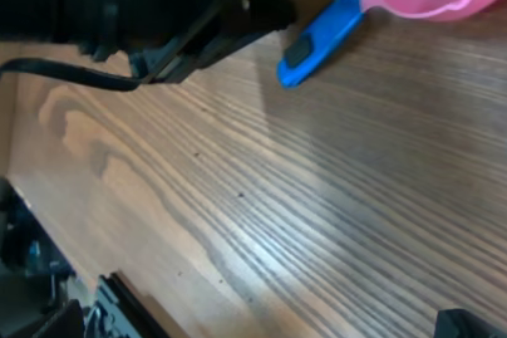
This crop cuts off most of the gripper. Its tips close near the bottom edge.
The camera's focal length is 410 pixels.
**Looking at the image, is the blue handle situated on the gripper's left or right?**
right

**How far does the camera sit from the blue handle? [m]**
approx. 0.239 metres

